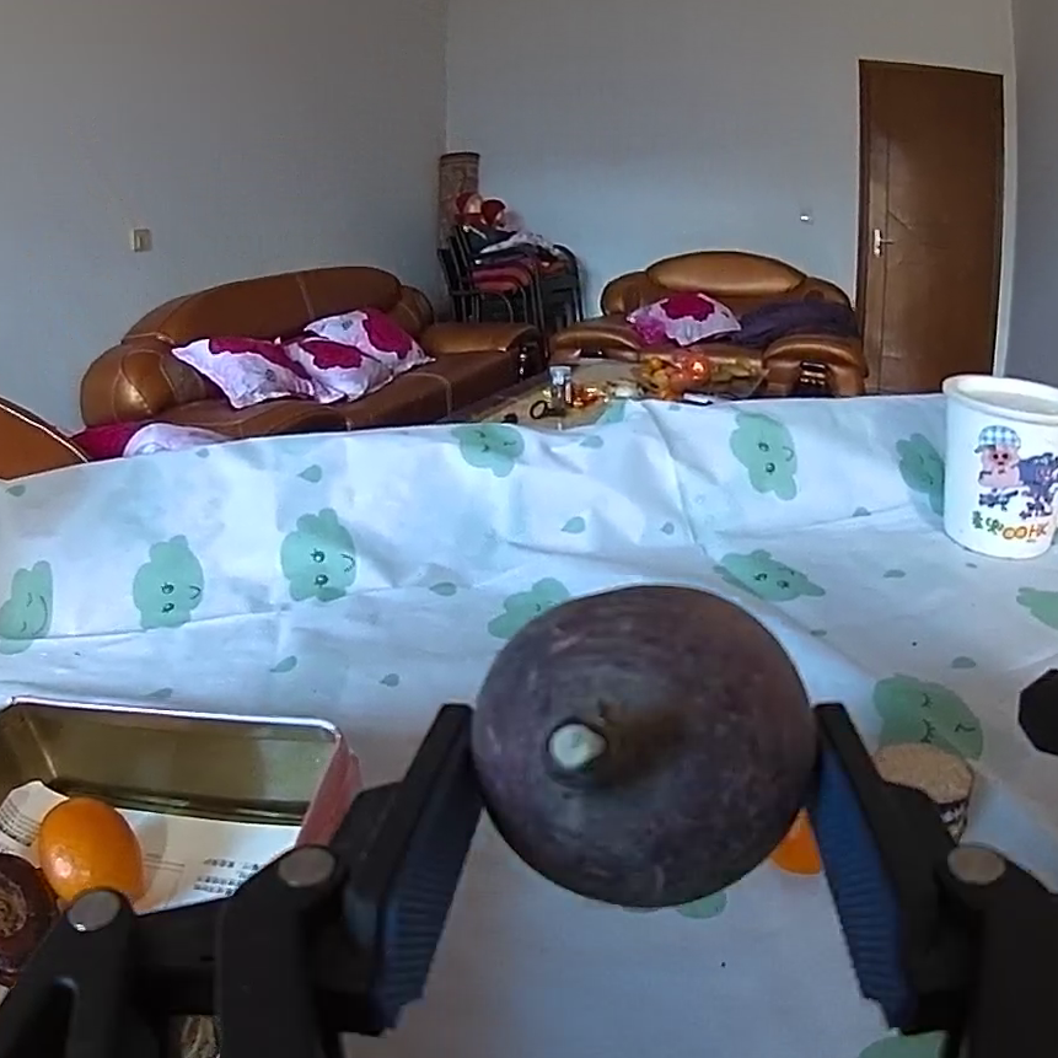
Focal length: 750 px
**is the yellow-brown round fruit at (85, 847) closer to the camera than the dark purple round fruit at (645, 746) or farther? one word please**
farther

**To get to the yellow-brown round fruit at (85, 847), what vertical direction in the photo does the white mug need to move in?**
down

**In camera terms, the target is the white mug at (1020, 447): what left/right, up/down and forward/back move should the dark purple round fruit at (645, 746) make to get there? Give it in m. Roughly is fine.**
0.22 m right, 0.07 m up, 0.30 m forward

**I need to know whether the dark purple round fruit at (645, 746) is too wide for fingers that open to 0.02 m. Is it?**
yes

